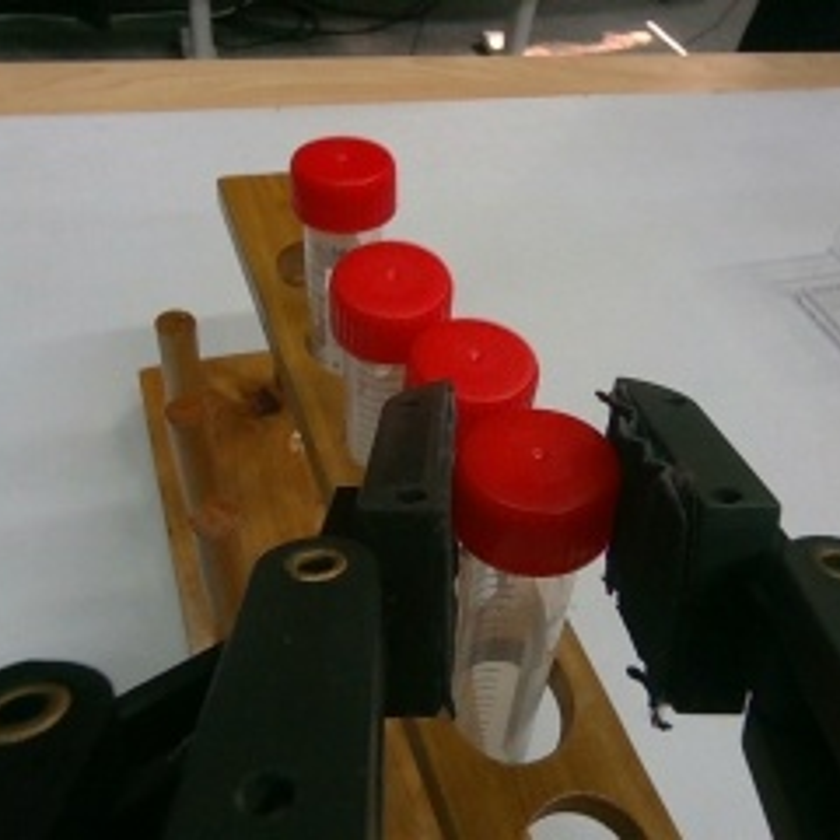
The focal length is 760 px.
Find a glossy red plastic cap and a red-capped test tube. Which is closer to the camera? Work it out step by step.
Glossy red plastic cap: at (393, 278), depth ~ 12.8 cm
Red-capped test tube: at (537, 481), depth ~ 8.6 cm
Comparison: 8.6 < 12.8
Closer to the camera: red-capped test tube
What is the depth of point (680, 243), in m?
0.396
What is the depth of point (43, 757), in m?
0.053
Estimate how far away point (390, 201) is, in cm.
15.2
